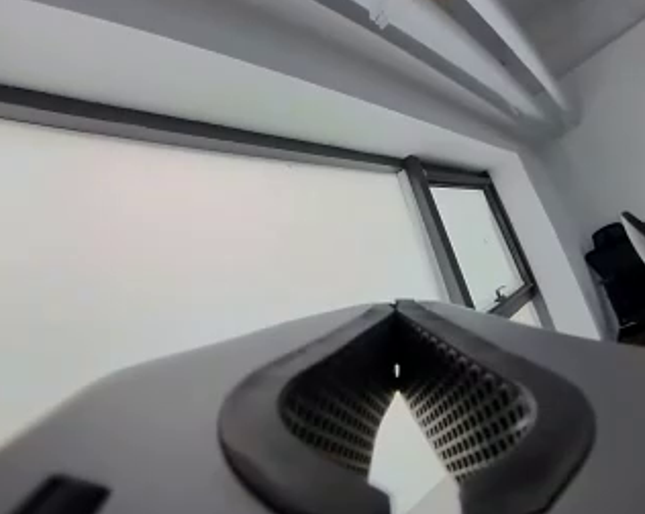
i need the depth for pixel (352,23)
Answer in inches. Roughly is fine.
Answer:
Pixel (352,23) lies at roughly 32 inches from the camera.
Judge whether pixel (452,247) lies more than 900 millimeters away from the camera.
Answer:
Yep
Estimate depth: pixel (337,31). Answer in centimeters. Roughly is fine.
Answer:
Pixel (337,31) sits 84 centimeters from the camera.
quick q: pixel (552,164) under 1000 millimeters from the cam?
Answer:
Nope
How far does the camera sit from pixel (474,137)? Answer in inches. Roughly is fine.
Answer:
Along the camera's viewing axis, pixel (474,137) is 54 inches out.
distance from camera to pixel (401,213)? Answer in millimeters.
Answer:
Pixel (401,213) sits 1384 millimeters from the camera.
